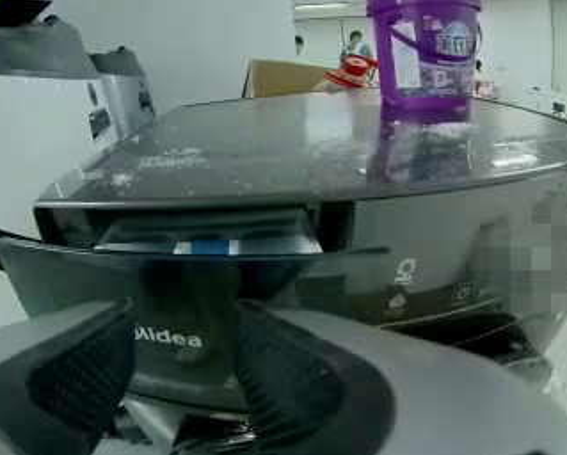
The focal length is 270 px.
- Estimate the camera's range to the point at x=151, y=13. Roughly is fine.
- Looks like 102 cm.
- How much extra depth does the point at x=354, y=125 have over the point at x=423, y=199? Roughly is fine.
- Roughly 9 cm farther from the camera.
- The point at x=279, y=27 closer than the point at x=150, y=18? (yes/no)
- no
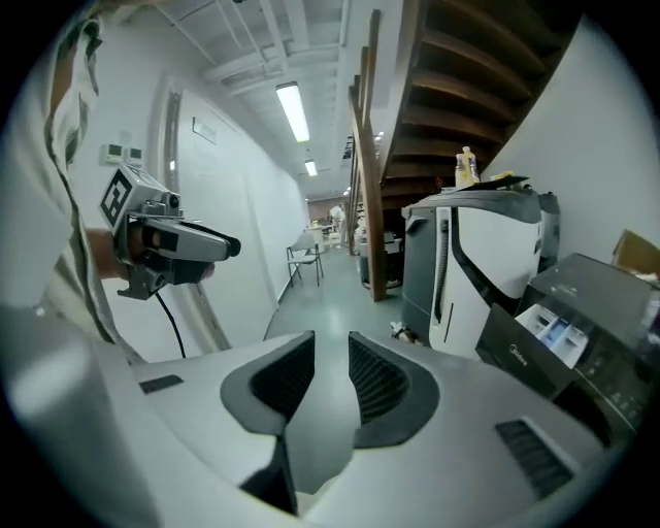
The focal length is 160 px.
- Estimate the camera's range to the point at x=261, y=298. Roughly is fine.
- Looks like 154 cm.
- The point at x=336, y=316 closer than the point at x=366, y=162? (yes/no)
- no
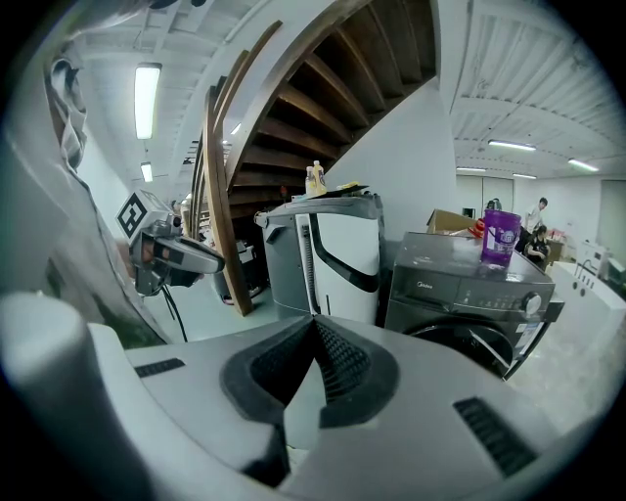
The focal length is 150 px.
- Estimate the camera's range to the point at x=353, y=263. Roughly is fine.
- Looks like 70 cm.
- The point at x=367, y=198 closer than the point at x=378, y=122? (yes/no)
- yes
